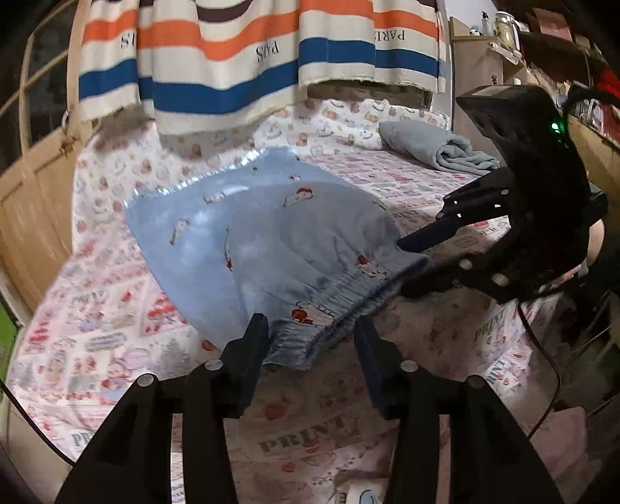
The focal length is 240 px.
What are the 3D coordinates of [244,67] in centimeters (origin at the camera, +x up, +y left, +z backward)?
(37.0, 12.4, -33.7)

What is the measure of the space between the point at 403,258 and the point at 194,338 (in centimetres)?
15.4

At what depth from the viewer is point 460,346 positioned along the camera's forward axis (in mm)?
139

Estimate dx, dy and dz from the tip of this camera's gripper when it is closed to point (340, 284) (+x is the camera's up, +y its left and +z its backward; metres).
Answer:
(0.020, -0.019, -0.009)

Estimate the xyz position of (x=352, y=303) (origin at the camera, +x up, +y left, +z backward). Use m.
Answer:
(-0.025, -0.025, -0.132)

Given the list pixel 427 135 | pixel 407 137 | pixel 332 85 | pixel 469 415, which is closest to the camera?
pixel 469 415

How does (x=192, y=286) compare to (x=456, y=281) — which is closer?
(x=456, y=281)

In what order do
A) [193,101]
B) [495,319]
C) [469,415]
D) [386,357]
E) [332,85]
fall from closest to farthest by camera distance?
[469,415], [386,357], [495,319], [193,101], [332,85]

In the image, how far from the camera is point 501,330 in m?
0.165

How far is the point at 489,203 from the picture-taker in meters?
0.144

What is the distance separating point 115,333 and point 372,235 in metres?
0.209

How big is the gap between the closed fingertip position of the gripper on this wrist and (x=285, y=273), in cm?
3.1

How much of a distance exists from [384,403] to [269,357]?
0.061 m

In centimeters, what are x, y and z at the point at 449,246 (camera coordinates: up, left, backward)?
(1.3, -14.2, -20.9)

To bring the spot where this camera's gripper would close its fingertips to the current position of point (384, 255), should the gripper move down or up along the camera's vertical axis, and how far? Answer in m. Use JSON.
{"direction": "up", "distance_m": 0.038}

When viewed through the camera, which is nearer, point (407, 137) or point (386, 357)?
point (386, 357)

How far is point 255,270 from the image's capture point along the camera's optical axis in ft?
0.457

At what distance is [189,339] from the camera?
130mm

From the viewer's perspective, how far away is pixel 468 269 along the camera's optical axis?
0.396ft

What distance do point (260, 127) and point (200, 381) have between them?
1.813 ft

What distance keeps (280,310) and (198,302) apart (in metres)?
0.062

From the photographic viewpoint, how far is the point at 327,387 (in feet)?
0.373

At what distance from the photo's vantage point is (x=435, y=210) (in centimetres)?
26.3

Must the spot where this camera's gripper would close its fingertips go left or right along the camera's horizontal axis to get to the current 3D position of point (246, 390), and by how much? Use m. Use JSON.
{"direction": "left", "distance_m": 0.021}

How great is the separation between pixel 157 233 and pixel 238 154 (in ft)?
1.186

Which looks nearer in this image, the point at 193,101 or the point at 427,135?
the point at 193,101

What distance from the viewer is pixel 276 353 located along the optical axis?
0.108 metres
